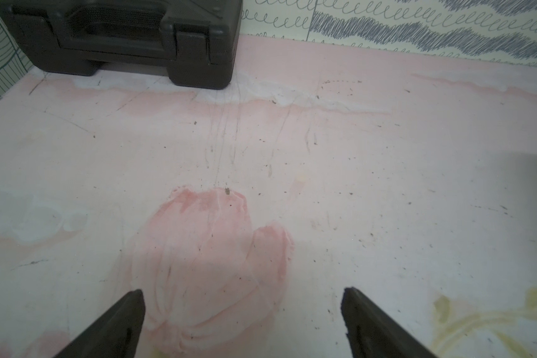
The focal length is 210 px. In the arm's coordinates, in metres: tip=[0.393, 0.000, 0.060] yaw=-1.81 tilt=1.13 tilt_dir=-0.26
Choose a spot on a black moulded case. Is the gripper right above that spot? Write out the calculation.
Black moulded case: at (121, 39)
Spot straight below the gripper: (241, 317)
Error right in the picture ≈ -0.124 m
Error up in the picture ≈ 0.226 m
Picture right, in the arm's axes = (cos(yaw), sin(yaw)) = (cos(-1.81), sin(-1.81)) = (-0.237, -0.972)
Picture up, in the arm's axes = (-sin(yaw), cos(yaw)) = (0.972, -0.237)
Move = error right × picture right + error up × picture up = -0.124 × (-0.237, -0.972) + 0.226 × (0.972, -0.237) = (0.249, 0.067) m
Target = tip + move = (0.393, 0.000) + (0.249, 0.067) = (0.642, 0.067) m
Distance to move = √(0.249² + 0.067²) = 0.258 m
Lined up (within 0.02 m)? 0.258 ≥ 0.02, so no
